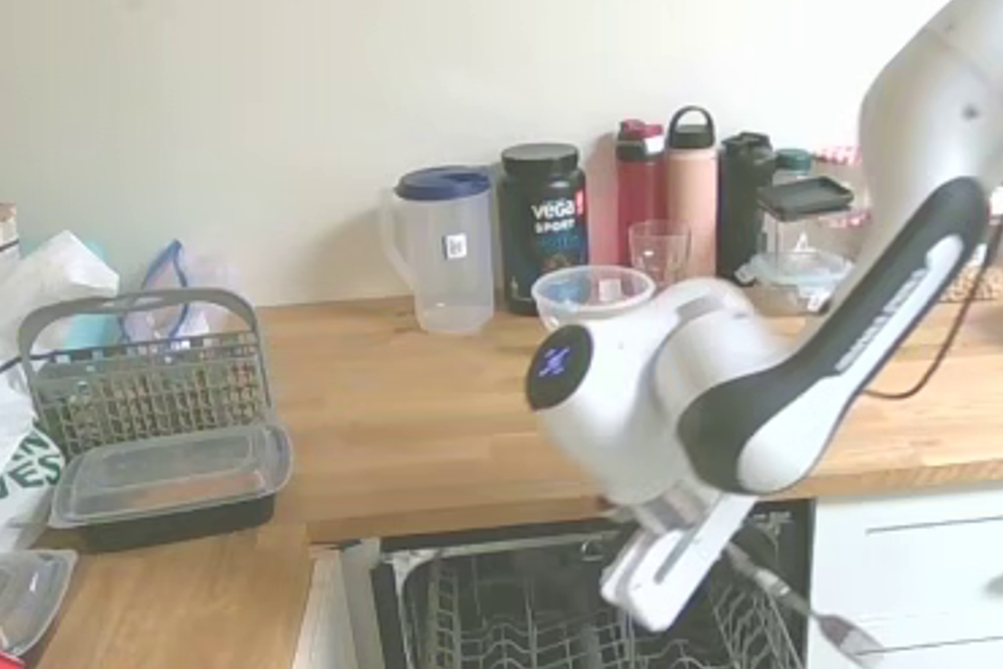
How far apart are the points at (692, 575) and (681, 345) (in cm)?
23.4
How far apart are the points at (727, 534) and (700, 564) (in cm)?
3.6
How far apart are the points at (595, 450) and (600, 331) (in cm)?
8.7
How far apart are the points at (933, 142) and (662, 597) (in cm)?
42.0
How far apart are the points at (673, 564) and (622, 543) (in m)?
0.054
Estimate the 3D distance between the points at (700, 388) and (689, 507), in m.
0.146
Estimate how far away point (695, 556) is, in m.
0.891
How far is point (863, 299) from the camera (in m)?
0.667
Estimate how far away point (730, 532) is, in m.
0.913
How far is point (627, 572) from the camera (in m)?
0.853
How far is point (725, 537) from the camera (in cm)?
90.9
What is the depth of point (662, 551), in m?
0.865
